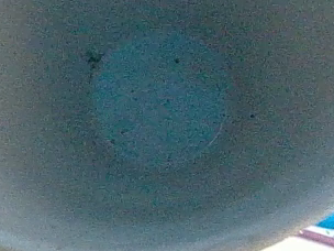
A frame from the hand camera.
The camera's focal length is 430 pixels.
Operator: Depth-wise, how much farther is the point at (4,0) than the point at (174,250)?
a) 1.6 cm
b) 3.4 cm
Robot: b)
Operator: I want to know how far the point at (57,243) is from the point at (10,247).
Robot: 0.5 cm
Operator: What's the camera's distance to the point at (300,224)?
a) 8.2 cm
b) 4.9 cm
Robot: b)
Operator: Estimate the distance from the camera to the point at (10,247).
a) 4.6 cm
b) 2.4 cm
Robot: a)
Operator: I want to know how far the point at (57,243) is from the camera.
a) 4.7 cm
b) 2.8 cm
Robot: a)
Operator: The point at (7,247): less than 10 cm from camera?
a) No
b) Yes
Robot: b)
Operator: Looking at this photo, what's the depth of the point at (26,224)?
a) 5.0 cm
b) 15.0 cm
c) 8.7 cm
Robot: a)
